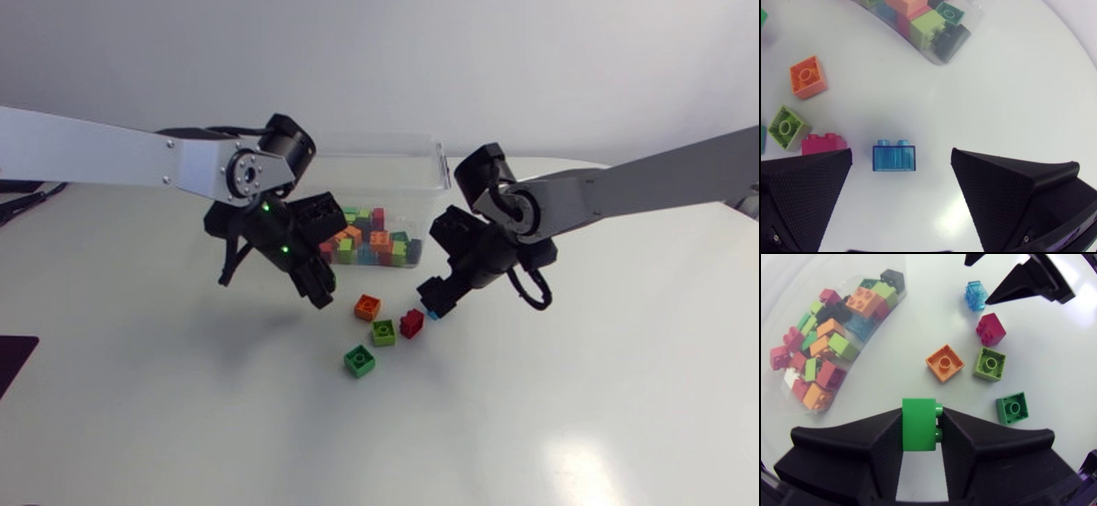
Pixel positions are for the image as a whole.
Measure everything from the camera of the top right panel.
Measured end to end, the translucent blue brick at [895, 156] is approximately 32 mm.
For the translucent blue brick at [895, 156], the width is 19 mm.
